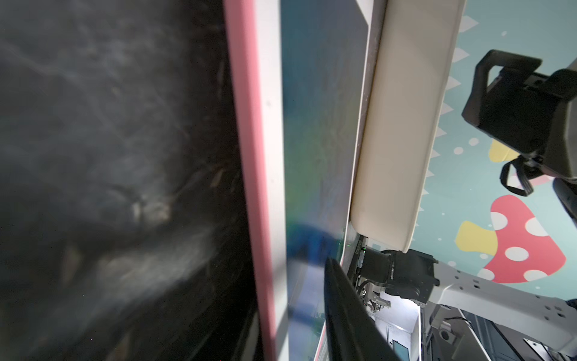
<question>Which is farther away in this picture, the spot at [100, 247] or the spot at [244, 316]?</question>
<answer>The spot at [244, 316]</answer>
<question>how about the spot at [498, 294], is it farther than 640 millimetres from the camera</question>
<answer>No</answer>
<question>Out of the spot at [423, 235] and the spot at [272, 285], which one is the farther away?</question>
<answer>The spot at [423, 235]</answer>
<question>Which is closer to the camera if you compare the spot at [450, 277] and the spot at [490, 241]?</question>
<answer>The spot at [450, 277]</answer>
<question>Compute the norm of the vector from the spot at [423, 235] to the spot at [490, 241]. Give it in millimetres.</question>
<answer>161 millimetres</answer>
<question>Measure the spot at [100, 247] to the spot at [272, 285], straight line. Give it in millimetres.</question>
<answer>44 millimetres</answer>
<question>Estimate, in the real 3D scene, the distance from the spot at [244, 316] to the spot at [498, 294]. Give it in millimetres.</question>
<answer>491 millimetres</answer>
